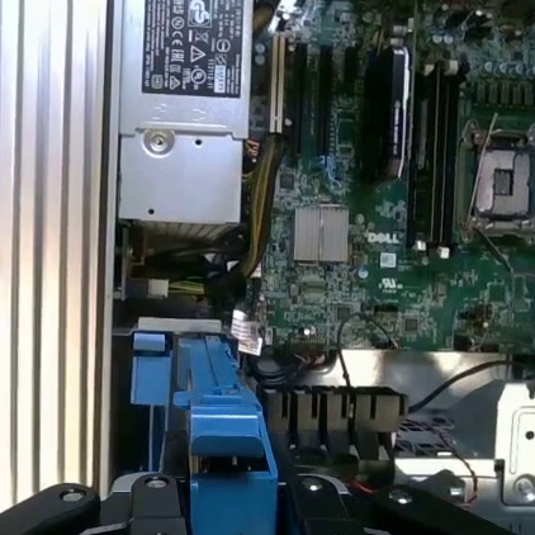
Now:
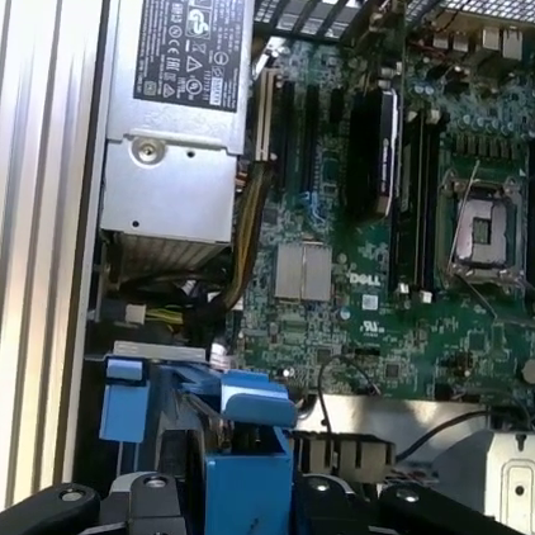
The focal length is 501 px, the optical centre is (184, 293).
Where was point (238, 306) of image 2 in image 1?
[257, 273]
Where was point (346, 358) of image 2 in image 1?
[365, 315]
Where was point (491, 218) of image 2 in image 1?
[513, 168]
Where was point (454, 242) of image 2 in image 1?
[473, 196]
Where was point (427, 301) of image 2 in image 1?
[445, 256]
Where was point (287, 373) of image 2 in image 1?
[308, 331]
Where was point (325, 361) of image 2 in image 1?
[344, 319]
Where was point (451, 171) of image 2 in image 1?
[472, 122]
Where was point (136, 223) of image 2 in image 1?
[151, 211]
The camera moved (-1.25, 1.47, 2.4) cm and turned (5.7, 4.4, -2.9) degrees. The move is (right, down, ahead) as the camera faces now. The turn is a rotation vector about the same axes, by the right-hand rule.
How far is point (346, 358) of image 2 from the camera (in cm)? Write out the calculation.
Match in image 1: (365, 315)
Lens distortion: small
Without the rotation = (365, 315) rotated by (-5.7, -4.4, 2.9) degrees = (322, 372)
Disparity in x = 322 − 346 = -24 px
Pixels from centre = 322 − 184 = 138 px
Depth = (focal length × move right − pixels from centre × move ahead) ÷ disparity = (501 × (-1.25) − 138 × 2.4) ÷ (-24) = (-626.25 − 331.2) ÷ (-24) = -957.45 ÷ (-24) = 39.9 cm
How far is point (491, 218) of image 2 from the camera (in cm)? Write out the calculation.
Match in image 1: (513, 168)
Lens distortion: small
Without the rotation = (513, 168) rotated by (-5.7, -4.4, 2.9) degrees = (460, 239)
Disparity in x = 460 − 491 = -31 px
Pixels from centre = 460 − 184 = 276 px
Depth = (focal length × move right − pixels from centre × move ahead) ÷ disparity = (501 × (-1.25) − 276 × 2.4) ÷ (-31) = (-626.25 − 662.4) ÷ (-31) = -1288.65 ÷ (-31) = 41.6 cm
